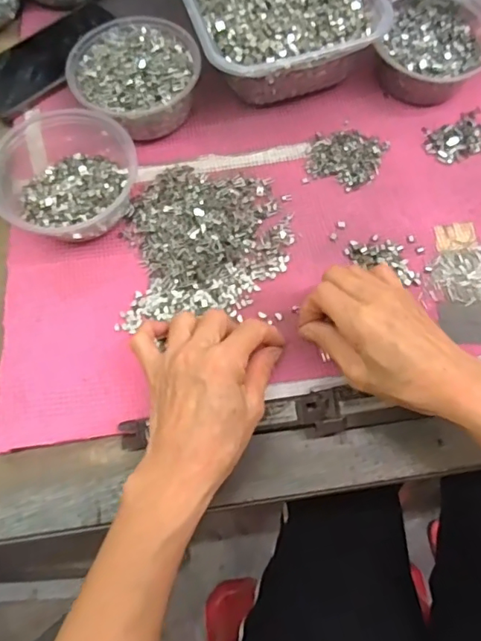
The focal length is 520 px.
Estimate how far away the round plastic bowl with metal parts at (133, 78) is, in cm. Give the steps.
Edges: (65, 74), (200, 74)
Real size ≈ 12.6 cm
Apparent size = 200 - 65 = 135 px
Distance = focal length * real size / apparent size = 520 * 12.6 / 135 = 48.5 cm
